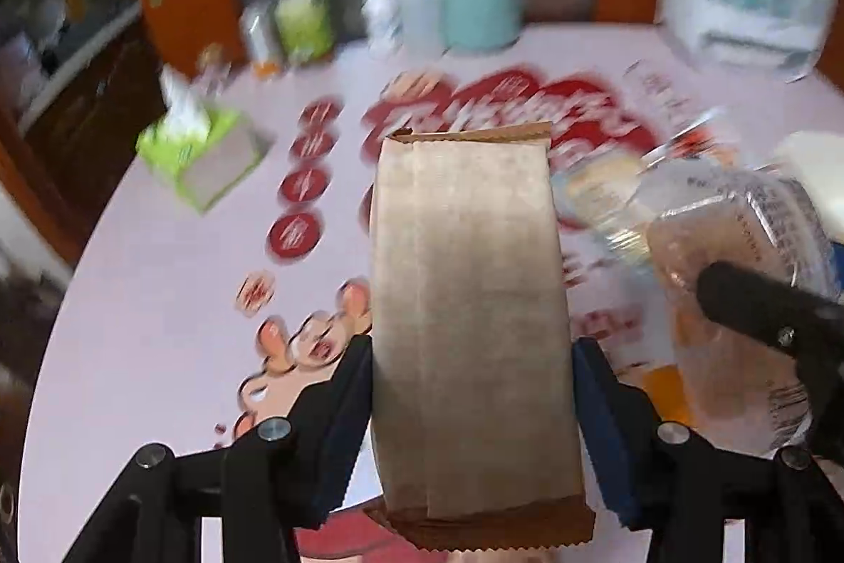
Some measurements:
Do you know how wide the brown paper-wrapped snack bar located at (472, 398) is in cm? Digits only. 5.2
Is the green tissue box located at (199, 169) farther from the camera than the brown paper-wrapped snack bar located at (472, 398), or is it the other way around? green tissue box
